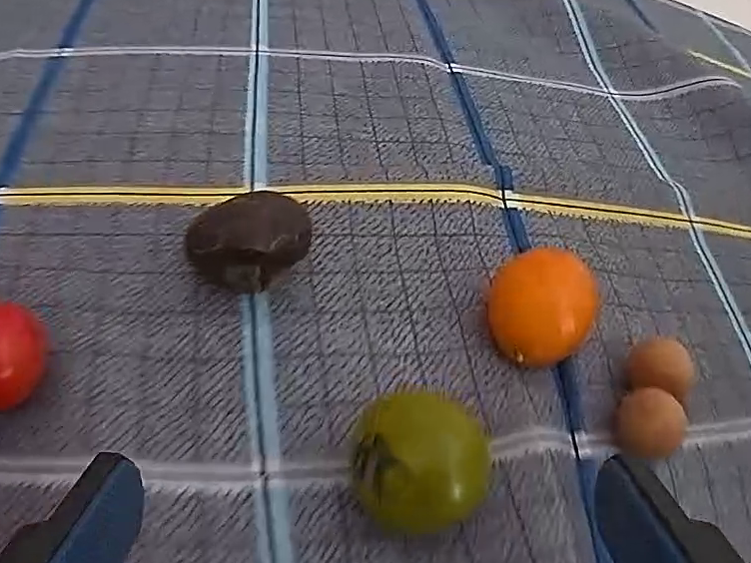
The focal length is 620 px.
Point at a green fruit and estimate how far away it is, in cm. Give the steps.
Position in the image: (421, 460)
Opposite edges: (421, 390), (421, 533)
Size in pixels = 533 - 390 = 143 px
True size ≈ 3.6 cm
Depth = focal length × true size / size in pixels = 620 × 3.6 / 143 = 15.6 cm
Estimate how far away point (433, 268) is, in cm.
22.1
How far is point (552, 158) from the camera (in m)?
0.278
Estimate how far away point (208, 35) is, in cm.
29.5
